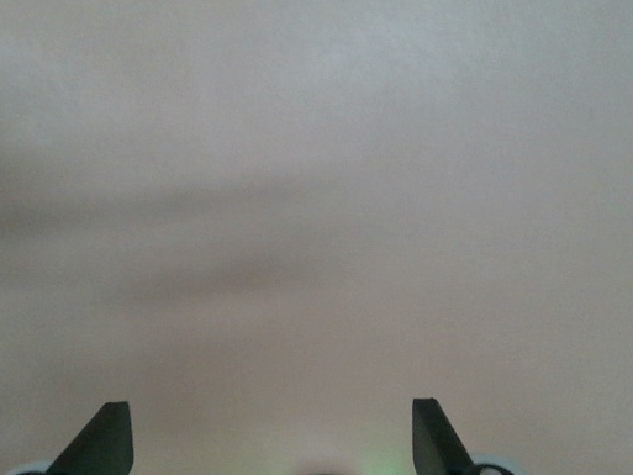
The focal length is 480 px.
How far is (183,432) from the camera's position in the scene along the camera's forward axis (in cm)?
70.8

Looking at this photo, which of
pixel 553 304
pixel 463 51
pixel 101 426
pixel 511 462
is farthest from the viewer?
pixel 511 462

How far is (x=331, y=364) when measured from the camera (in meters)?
0.674

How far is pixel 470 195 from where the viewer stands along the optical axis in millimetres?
606

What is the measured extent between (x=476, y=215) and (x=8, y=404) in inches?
28.56

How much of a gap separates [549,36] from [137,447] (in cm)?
78.9

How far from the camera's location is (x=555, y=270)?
632 mm

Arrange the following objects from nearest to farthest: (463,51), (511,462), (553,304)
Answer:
(463,51) < (553,304) < (511,462)

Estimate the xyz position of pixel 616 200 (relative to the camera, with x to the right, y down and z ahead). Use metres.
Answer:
(0.377, -0.047, 0.606)

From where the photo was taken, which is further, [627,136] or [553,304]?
[553,304]

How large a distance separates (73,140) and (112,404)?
1.719ft

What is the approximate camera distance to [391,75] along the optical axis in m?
0.566

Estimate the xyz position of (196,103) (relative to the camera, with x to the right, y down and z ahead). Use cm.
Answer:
(-14.6, -16.4, 57.6)

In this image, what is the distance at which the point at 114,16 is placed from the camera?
1.801 ft

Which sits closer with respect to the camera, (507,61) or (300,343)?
(507,61)

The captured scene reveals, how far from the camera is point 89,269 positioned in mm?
638

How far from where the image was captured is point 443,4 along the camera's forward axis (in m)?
0.544

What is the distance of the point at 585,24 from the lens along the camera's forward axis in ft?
1.799

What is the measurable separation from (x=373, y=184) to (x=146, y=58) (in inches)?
12.38

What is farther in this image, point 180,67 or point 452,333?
point 452,333

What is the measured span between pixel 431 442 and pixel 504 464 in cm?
70.0

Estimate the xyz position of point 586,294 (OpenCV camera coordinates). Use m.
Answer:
(0.359, 0.076, 0.641)

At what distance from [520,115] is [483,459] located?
1.631 feet
